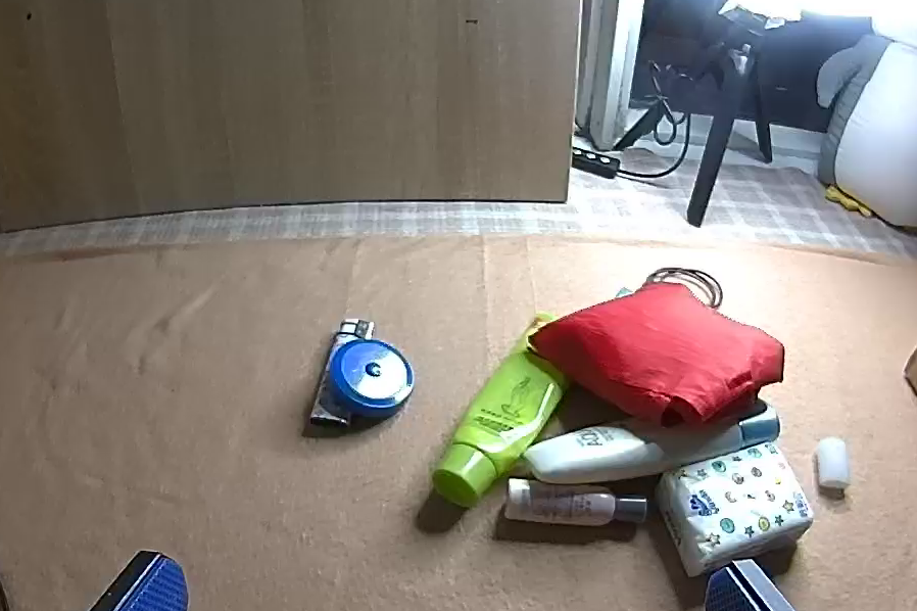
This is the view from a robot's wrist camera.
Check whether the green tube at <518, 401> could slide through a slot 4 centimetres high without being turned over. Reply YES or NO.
YES

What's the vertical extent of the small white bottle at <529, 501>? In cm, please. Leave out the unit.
2.0

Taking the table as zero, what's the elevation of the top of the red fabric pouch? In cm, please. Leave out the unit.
6.0

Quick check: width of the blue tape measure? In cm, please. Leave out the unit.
4.9

